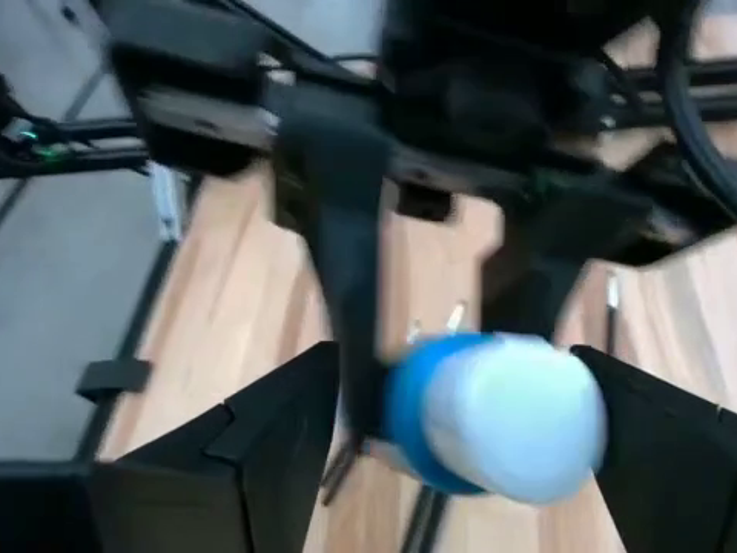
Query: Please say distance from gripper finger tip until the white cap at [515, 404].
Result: Approximately 2.9 centimeters.
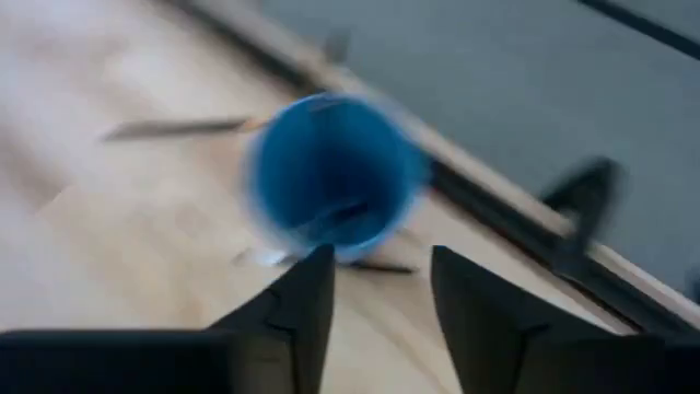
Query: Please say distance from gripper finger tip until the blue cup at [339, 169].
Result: Approximately 13.8 centimeters.
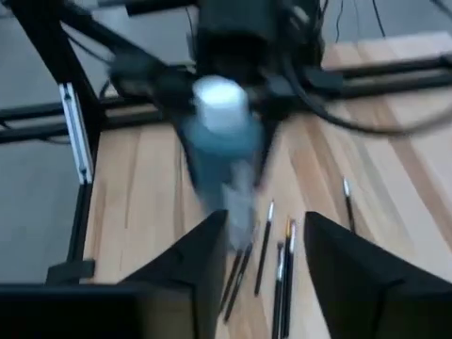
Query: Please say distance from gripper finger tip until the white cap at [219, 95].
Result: Approximately 10.6 centimeters.
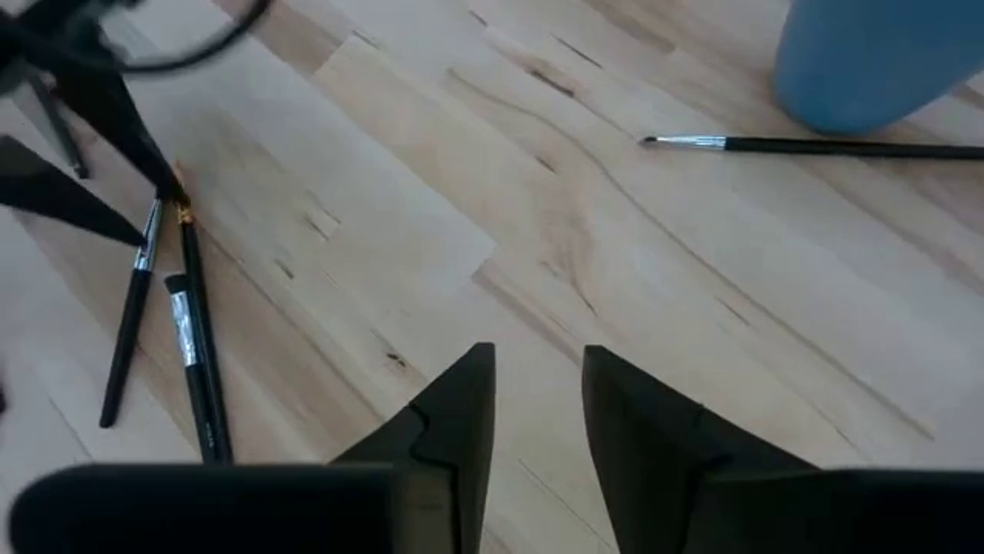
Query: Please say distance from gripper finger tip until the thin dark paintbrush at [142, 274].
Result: Approximately 25.5 centimeters.
